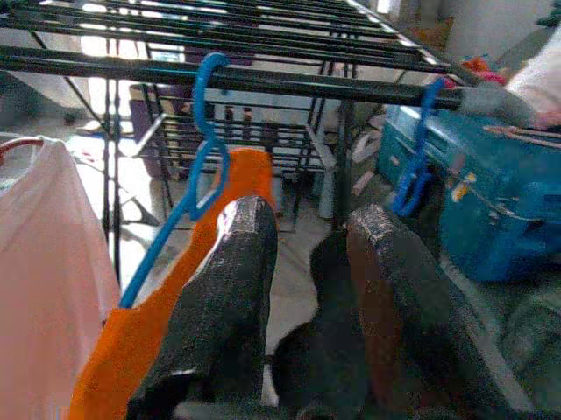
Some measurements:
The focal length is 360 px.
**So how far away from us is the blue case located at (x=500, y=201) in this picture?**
roughly 68.4 cm

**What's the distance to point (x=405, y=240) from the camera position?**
roughly 7.7 cm

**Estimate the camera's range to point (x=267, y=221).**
roughly 9.0 cm

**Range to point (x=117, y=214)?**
roughly 89.3 cm

